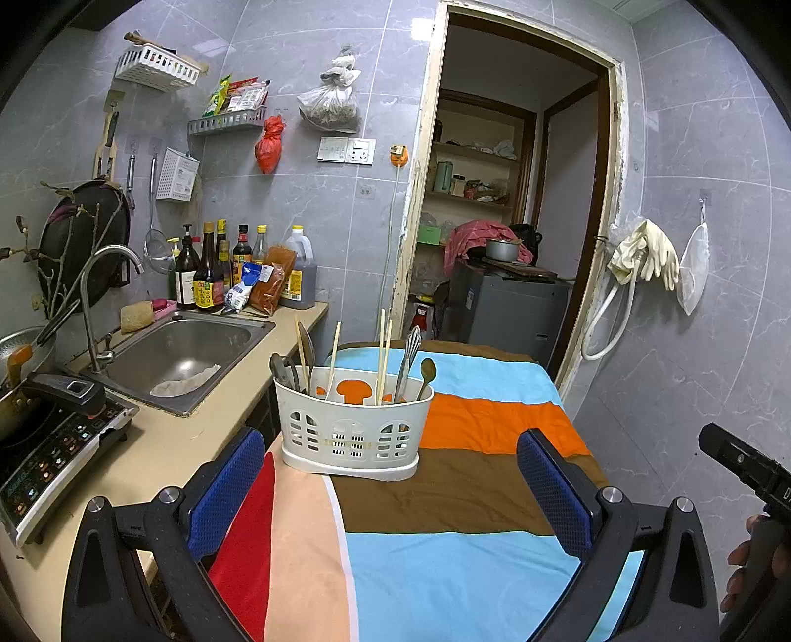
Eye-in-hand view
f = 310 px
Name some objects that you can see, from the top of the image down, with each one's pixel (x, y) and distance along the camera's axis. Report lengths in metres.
- red plastic bag: [267, 150]; 0.720 m
- white plastic utensil basket: [178, 173]; 0.625 m
- white rubber glove: [624, 260]; 0.730 m
- metal spoon: [413, 343]; 0.373 m
- stainless steel sink: [180, 345]; 0.737 m
- metal spoon: [308, 346]; 0.367 m
- metal spoon: [427, 368]; 0.357 m
- white plastic utensil basket: [333, 436]; 0.339 m

